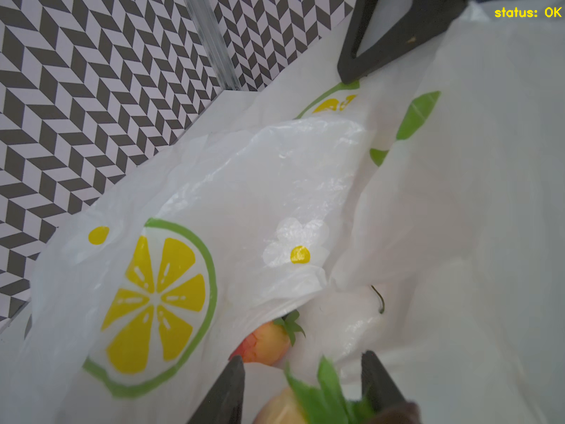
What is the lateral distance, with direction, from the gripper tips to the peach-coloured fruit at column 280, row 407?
It's 0.4 centimetres to the left.
